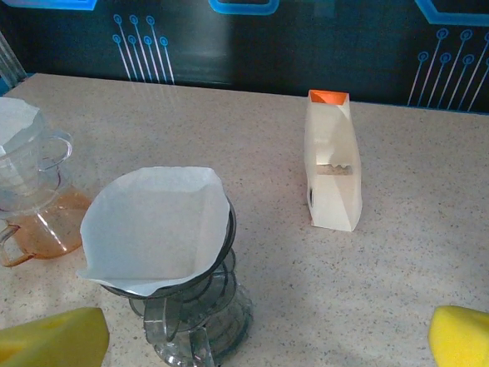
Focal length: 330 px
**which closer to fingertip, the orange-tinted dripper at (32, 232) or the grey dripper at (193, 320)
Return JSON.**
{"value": "grey dripper"}

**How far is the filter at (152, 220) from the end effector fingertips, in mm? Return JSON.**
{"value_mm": 187}

